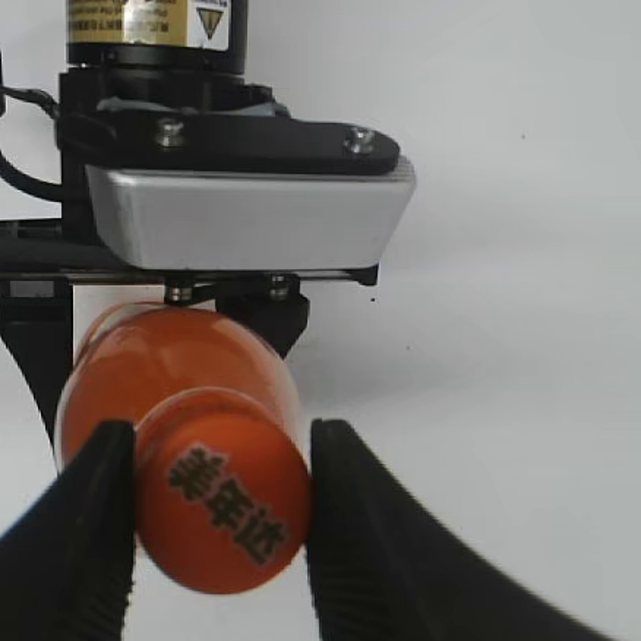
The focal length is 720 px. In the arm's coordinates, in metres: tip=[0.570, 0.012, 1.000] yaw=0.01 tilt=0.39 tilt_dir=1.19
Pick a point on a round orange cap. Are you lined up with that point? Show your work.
Round orange cap: at (226, 502)
Spot straight below the gripper: (224, 476)
Gap right in the picture ≈ -0.002 m
Gap up in the picture ≈ -0.001 m
Picture right, in the arm's axes = (cos(yaw), sin(yaw)) = (cos(0.01), sin(0.01)) = (1.000, 0.010)
Picture up, in the arm's axes = (-sin(yaw), cos(yaw)) = (-0.010, 1.000)
Move = gap right * picture right + gap up * picture up = -0.002 * (1.000, 0.010) + (-0.001) * (-0.010, 1.000) = (-0.002, -0.001) m
New position = tip + move = (0.570, 0.012) + (-0.002, -0.001) = (0.568, 0.011) m
Distance to move = sqrt((-0.002)^2 + (-0.001)^2) = 0.002 m
Lined up (within 0.02 m)? 0.002 < 0.02, so yes
